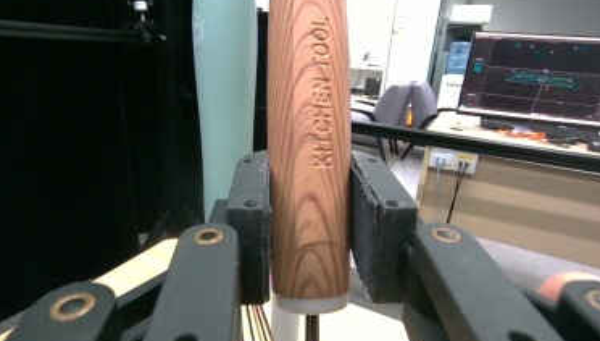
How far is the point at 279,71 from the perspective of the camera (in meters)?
0.095

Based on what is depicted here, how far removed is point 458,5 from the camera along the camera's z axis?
14.772 ft

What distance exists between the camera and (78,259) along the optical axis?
1242 mm

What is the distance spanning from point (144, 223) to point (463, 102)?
151.3cm

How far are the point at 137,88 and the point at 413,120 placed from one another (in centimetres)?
259.8

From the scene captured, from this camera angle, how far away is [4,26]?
0.851m

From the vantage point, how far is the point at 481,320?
0.051 m

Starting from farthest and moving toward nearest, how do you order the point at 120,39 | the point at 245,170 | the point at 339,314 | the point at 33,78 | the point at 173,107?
the point at 173,107, the point at 120,39, the point at 33,78, the point at 339,314, the point at 245,170

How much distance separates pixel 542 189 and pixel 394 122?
6.145ft

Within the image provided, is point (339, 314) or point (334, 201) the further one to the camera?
point (339, 314)

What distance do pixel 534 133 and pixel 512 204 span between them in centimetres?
29.5

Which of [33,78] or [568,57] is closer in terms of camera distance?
[33,78]

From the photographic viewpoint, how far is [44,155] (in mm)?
1053

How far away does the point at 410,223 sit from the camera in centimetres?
7.6

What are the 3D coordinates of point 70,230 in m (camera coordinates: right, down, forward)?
(-0.801, 0.208, 1.186)

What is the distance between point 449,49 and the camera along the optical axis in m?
4.511

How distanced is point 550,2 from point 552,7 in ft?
0.196

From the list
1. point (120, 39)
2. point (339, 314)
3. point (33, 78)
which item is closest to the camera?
point (339, 314)

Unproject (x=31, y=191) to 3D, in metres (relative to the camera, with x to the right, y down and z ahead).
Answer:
(-0.828, 0.065, 1.043)

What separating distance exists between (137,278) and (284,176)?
0.558m

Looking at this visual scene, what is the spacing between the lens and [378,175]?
0.290 feet

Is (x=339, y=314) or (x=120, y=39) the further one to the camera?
(x=120, y=39)

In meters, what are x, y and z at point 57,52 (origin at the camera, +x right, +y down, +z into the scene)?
(-0.724, -0.351, 1.012)
